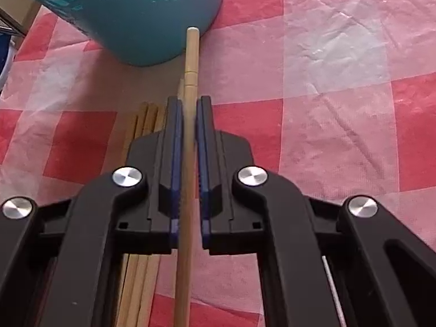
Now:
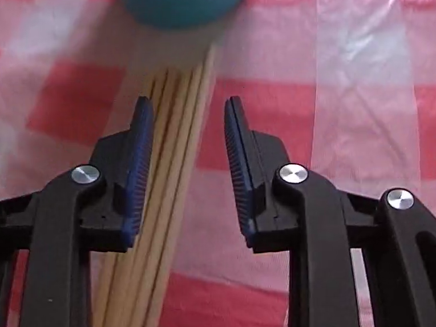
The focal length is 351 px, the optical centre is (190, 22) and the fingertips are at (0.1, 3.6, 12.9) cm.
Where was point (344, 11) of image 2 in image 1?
[312, 12]
